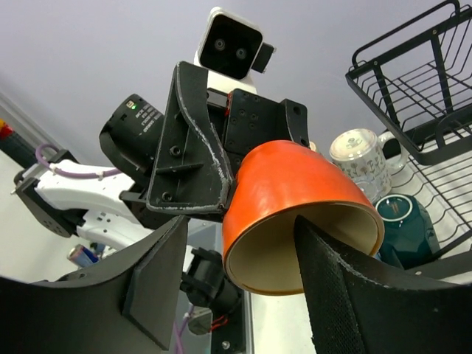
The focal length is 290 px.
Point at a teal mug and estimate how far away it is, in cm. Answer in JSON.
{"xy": [410, 240], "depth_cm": 37.6}
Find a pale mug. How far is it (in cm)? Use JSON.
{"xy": [356, 153], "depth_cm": 49.7}
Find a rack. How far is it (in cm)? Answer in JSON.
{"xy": [438, 81], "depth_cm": 53.5}
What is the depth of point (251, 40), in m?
0.221
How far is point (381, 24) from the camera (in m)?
0.539
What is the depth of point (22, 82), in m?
0.601
